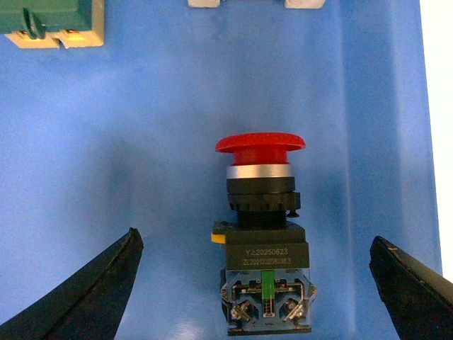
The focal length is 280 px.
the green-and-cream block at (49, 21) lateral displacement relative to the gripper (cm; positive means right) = -8.7
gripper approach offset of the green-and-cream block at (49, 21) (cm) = 6.3
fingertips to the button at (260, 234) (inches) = 0.3
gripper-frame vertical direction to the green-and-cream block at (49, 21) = up
